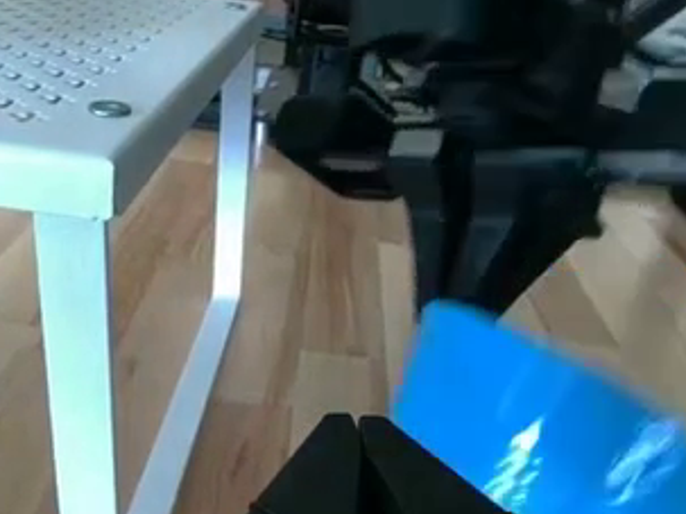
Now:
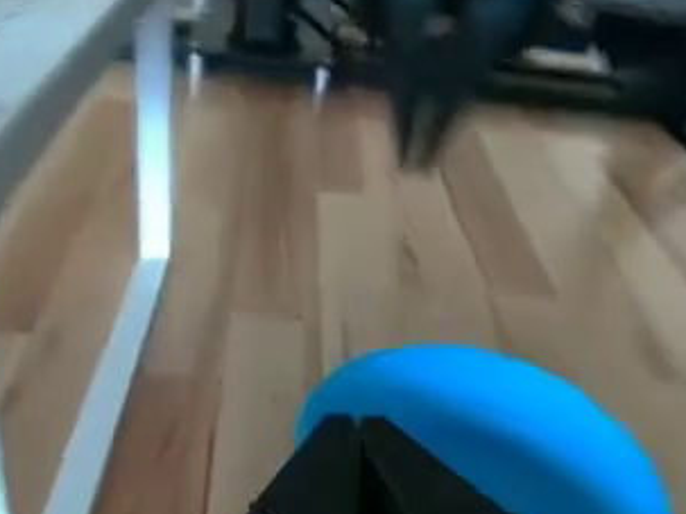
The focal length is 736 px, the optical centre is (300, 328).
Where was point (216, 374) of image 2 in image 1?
[287, 403]
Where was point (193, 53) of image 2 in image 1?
[259, 120]
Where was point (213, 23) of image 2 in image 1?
[277, 95]
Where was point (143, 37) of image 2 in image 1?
[229, 92]
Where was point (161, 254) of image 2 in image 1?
[233, 295]
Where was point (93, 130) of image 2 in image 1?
[167, 187]
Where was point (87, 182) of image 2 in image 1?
[161, 231]
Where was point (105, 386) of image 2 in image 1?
[182, 409]
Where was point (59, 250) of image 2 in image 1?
[137, 289]
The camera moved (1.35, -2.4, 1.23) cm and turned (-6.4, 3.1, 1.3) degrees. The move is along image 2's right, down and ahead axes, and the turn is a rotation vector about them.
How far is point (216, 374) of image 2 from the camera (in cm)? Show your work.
Match in image 1: (287, 403)
Lens distortion: small
Corrected for the turn = (287, 403) rotated by (6.4, -3.1, -1.3) degrees = (248, 321)
Disparity in y = 321 - 374 = -53 px
Pixels from centre = 321 - 328 = -7 px
Depth = (focal length · move down - pixels from centre · move ahead) / disparity = (736 · (-2.4) - (-7) · 1.23) / (-53) = (-1766.4 - (-8.61)) / (-53) = -1757.79 / (-53) = 33.2 cm
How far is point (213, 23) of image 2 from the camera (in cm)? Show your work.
Match in image 1: (277, 95)
Lens distortion: small
Corrected for the turn = (277, 95) rotated by (6.4, -3.1, -1.3) degrees = (229, 1)
Disparity in y = 1 - 23 = -22 px
Pixels from centre = 1 - 328 = -327 px
Depth = (focal length · move down - pixels from centre · move ahead) / disparity = (736 · (-2.4) - (-327) · 1.23) / (-22) = (-1766.4 - (-402.21)) / (-22) = -1364.19 / (-22) = 62.0 cm
